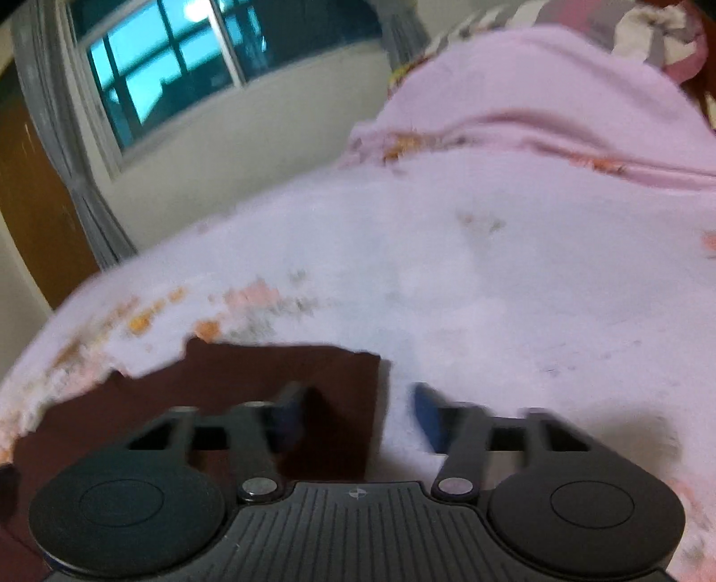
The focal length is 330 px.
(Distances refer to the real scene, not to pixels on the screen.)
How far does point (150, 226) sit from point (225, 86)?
853 mm

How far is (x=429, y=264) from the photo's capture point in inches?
9.91

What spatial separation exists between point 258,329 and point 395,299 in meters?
0.114

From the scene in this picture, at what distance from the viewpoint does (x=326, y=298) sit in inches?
10.36

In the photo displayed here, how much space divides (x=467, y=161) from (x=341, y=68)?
132.1 cm

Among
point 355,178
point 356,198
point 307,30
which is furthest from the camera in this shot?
point 307,30

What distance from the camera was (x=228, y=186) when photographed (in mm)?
1488

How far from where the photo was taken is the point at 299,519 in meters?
0.048

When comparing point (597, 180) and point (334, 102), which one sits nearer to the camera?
point (597, 180)

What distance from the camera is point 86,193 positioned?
127.3 centimetres

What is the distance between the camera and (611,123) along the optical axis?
0.246m

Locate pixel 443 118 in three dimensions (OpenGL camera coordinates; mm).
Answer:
(118, 269, -406)

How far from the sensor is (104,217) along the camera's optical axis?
1.386 m

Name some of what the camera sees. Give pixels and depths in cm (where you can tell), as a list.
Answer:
- window (170, 67)
- garment (251, 376): 18.4 cm

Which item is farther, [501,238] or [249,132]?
[249,132]

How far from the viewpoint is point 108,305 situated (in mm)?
561

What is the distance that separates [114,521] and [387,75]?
168.7cm

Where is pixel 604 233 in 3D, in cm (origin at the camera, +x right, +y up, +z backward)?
(19.3, 5.9, -20.5)
